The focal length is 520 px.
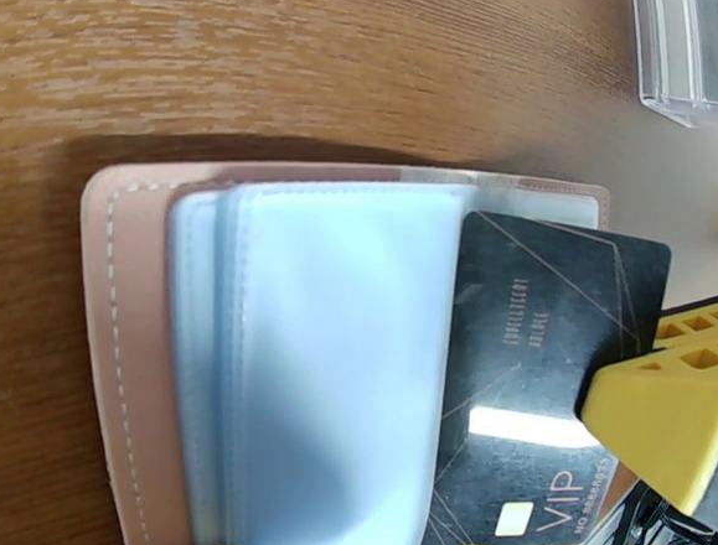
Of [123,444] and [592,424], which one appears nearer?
[123,444]

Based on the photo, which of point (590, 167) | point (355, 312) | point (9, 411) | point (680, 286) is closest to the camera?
point (9, 411)

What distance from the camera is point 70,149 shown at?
0.06 meters

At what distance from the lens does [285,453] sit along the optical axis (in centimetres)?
8.5

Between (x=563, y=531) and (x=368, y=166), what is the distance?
0.348 feet

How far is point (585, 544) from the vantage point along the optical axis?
250 mm

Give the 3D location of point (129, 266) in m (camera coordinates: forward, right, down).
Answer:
(0.068, -0.032, -0.001)

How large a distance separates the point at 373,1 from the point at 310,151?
0.03 meters

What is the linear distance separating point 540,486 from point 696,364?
1.94 inches

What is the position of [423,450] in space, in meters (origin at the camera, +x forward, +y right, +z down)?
(0.108, 0.014, 0.038)

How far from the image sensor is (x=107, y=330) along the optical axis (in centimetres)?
6.8

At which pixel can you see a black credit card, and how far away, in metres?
(545, 374), 0.109 metres

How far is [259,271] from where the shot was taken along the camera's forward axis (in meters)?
0.07

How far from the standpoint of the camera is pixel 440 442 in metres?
0.11

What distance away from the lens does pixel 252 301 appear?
0.248ft

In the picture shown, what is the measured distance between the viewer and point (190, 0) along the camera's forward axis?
6.9cm

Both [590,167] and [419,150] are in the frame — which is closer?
[419,150]

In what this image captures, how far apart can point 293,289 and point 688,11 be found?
0.23m
